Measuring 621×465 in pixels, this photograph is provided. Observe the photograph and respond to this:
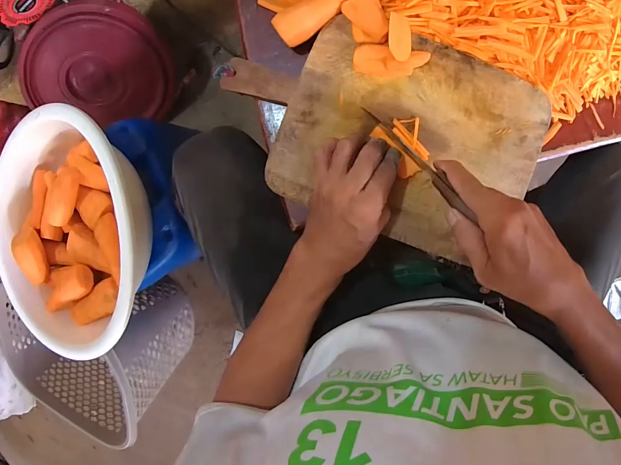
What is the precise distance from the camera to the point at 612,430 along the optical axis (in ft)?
0.56

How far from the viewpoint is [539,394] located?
8.30 inches

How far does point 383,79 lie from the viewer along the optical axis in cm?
37.7

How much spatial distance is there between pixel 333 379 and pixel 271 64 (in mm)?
353

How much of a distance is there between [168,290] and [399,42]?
80.7cm

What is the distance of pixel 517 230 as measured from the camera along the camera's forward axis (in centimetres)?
25.7

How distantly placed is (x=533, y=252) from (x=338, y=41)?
30.8cm

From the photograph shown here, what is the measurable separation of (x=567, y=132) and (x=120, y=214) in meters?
0.57

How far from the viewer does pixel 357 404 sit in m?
0.24

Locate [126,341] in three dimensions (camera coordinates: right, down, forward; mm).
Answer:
(-368, 204, 620)

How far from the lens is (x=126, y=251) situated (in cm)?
40.6

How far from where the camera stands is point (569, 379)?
233 millimetres

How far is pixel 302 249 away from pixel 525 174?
0.879 ft

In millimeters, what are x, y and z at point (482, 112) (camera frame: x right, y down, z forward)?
(191, -139, 363)

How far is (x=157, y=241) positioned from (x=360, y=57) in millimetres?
411

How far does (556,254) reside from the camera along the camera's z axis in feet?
0.85

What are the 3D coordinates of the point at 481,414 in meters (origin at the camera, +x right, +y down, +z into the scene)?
(0.112, 0.129, 0.209)

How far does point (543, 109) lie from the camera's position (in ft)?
1.13
